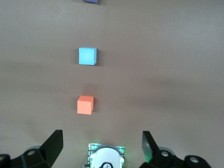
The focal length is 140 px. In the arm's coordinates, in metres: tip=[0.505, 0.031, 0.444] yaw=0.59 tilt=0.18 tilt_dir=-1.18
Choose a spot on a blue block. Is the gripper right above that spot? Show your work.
Blue block: at (88, 56)
Where the gripper would land: (112, 68)
Offset right in the picture ≈ -0.094 m
Offset up in the picture ≈ 0.058 m
Picture right, in the arm's axes = (cos(yaw), sin(yaw)) = (cos(0.59), sin(0.59)) = (0.831, 0.556)
Picture up, in the arm's axes = (-sin(yaw), cos(yaw)) = (-0.556, 0.831)
Move = offset right · picture right + offset up · picture up = -0.094 · (0.831, 0.556) + 0.058 · (-0.556, 0.831) = (-0.110, -0.004) m
Target = tip + move = (0.505, 0.031) + (-0.110, -0.004) = (0.395, 0.027) m
Length of the move = √((-0.110)² + (-0.004)²) = 0.110 m
Lined up (within 0.02 m)? 0.110 ≥ 0.02, so no
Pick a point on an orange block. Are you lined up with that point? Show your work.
Orange block: at (84, 105)
Where the gripper would land: (112, 68)
Offset right in the picture ≈ -0.121 m
Offset up in the picture ≈ -0.152 m
Picture right, in the arm's axes = (cos(yaw), sin(yaw)) = (cos(0.59), sin(0.59)) = (0.831, 0.556)
Picture up, in the arm's axes = (-sin(yaw), cos(yaw)) = (-0.556, 0.831)
Move = offset right · picture right + offset up · picture up = -0.121 · (0.831, 0.556) + (-0.152) · (-0.556, 0.831) = (-0.016, -0.194) m
Target = tip + move = (0.505, 0.031) + (-0.016, -0.194) = (0.489, -0.163) m
Length of the move = √((-0.016)² + (-0.194)²) = 0.195 m
Lined up (within 0.02 m)? 0.195 ≥ 0.02, so no
